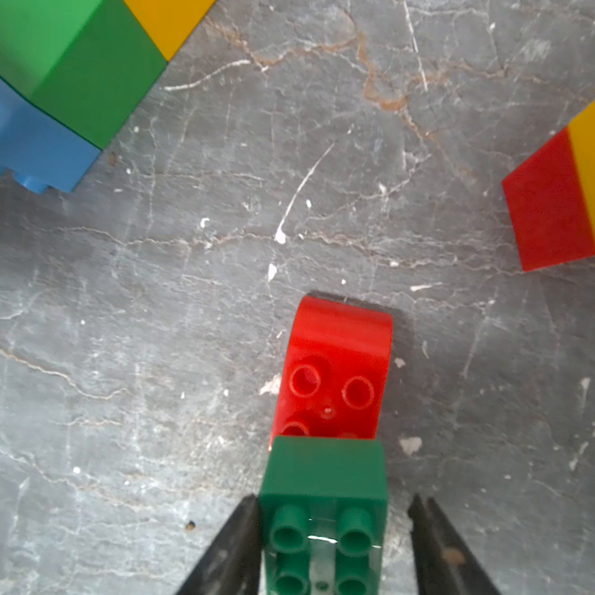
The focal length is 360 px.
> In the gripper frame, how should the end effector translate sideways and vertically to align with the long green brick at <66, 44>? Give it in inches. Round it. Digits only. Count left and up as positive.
(+3, +4)
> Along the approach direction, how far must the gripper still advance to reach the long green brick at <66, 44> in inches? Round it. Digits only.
2
